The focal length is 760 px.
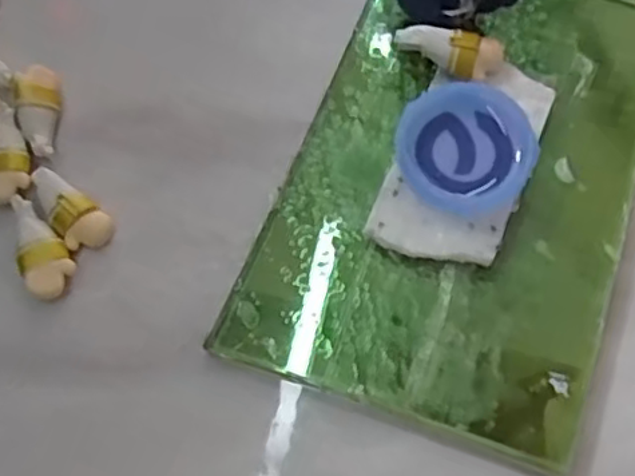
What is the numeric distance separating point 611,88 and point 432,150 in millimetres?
41

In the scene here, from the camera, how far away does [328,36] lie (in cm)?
16.9

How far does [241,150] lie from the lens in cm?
16.2

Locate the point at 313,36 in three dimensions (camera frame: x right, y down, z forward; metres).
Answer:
(-0.001, -0.045, 0.169)

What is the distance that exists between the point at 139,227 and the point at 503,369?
7.7 centimetres

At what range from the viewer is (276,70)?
6.60 inches

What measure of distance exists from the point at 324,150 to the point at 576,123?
0.052 meters

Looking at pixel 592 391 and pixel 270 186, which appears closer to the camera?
pixel 592 391

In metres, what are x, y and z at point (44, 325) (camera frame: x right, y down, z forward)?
(-0.053, 0.017, 0.150)

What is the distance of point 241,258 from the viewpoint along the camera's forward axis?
154mm

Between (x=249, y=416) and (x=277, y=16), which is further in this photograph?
(x=277, y=16)

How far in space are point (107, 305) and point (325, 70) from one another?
0.068 m

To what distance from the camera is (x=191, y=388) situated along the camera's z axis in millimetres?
145

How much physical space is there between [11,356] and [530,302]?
10.0 cm

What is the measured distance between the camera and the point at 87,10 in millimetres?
176

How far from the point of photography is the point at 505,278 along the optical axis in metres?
0.143

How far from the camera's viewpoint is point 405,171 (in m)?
0.148

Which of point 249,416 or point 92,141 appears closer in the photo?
point 249,416

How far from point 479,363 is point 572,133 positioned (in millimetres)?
51

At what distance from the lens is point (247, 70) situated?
16.7cm

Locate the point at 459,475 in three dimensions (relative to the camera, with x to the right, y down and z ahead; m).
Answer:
(0.026, 0.043, 0.136)
